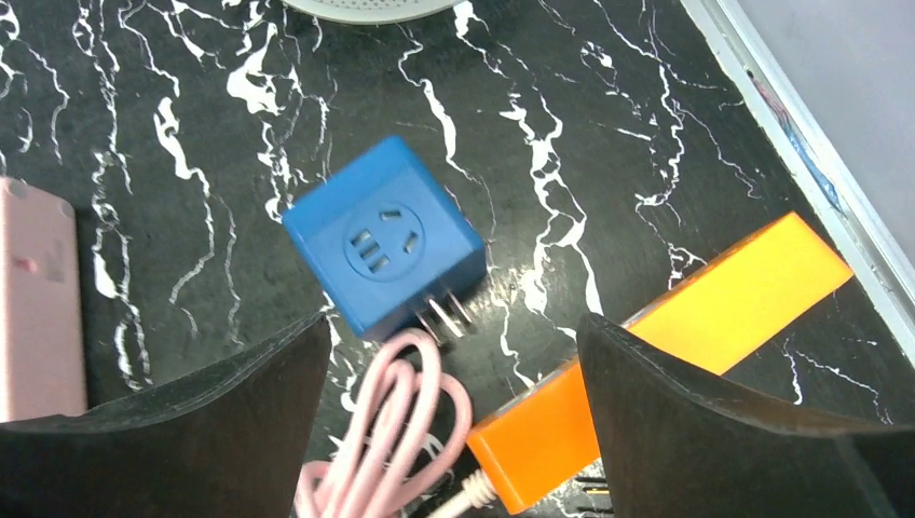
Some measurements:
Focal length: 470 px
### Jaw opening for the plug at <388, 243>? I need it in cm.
To fit around the plug at <388, 243>, the fingers should spread 5.8 cm.

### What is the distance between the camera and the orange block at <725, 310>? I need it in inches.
The camera is separated from the orange block at <725, 310> by 6.7 in.

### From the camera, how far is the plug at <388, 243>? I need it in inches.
The plug at <388, 243> lies at roughly 6.9 in from the camera.

